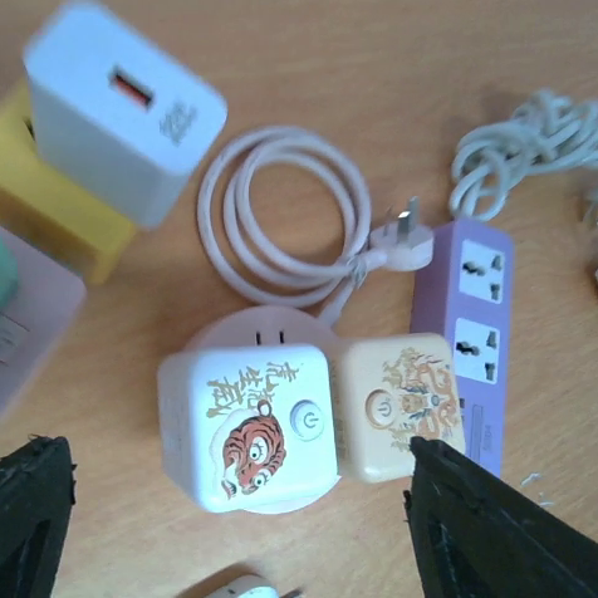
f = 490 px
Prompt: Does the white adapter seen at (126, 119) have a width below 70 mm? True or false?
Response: True

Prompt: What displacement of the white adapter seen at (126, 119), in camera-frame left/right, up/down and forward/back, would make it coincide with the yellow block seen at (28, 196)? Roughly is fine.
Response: Left: 41 mm, then down: 12 mm, then forward: 37 mm

